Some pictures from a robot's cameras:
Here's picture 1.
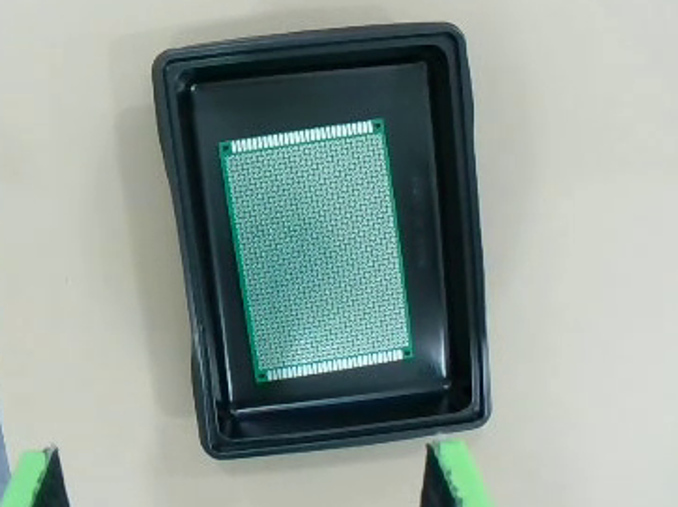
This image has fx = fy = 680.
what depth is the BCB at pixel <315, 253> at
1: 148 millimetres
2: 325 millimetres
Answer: 2
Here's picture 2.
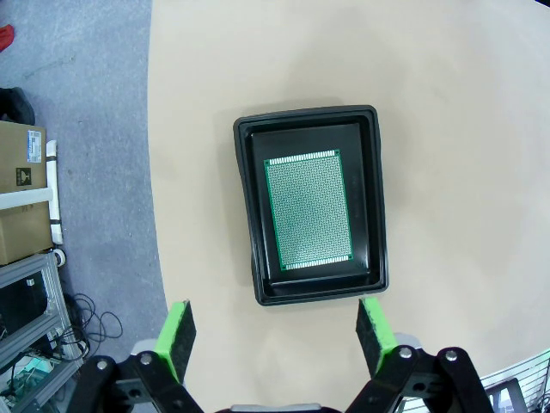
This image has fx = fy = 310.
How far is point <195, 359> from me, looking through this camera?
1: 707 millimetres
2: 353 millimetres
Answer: 2
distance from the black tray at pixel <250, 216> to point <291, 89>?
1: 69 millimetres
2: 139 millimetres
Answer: 2
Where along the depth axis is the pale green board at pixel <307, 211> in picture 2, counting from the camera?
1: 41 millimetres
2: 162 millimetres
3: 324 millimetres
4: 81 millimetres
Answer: 3
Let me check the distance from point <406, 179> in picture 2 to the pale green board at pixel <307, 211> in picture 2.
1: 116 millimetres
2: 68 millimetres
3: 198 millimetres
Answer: 1
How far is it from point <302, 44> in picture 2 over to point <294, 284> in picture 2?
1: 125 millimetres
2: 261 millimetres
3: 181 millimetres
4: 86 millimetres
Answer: 2
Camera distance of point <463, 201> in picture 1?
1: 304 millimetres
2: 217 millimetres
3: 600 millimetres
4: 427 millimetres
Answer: 1
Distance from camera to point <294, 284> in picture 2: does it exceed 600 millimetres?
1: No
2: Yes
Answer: 1
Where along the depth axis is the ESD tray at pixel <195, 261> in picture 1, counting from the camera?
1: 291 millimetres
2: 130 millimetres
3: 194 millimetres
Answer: 1
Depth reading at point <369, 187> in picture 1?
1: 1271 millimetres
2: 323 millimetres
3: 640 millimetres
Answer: 2
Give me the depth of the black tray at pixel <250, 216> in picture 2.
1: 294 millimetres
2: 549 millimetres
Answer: 1
